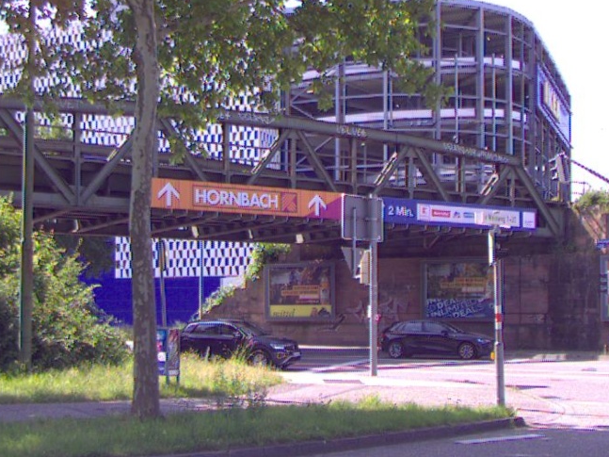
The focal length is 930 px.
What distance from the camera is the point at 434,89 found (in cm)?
1448

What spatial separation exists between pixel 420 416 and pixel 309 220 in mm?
27715

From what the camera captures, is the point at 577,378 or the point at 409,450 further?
the point at 577,378

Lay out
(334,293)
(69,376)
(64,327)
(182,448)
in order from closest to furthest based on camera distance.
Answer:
(182,448)
(69,376)
(64,327)
(334,293)

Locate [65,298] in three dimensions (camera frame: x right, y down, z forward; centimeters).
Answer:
(-636, 178, 2418)

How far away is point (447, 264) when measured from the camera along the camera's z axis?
147ft

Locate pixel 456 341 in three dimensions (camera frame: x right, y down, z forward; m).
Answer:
(5.48, 3.95, 33.70)

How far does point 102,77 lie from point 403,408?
21.2ft

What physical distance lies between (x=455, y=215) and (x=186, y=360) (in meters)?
20.8

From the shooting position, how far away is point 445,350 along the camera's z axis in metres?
34.6

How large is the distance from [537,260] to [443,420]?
3187 cm

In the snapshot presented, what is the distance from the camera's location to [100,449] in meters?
9.43

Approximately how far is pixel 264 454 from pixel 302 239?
38.1 meters

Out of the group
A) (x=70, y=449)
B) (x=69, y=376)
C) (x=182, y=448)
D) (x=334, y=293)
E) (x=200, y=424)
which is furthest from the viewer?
(x=334, y=293)

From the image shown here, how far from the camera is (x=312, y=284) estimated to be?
47227 mm

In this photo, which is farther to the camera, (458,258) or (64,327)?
(458,258)

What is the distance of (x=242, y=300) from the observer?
161 feet

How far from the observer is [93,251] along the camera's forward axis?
6344 centimetres

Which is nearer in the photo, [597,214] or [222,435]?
[222,435]

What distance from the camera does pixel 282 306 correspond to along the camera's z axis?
47787mm

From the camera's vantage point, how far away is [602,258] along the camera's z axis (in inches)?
1661

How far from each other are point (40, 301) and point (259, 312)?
2761 cm

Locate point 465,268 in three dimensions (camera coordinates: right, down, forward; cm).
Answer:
(759, 184, 4445)
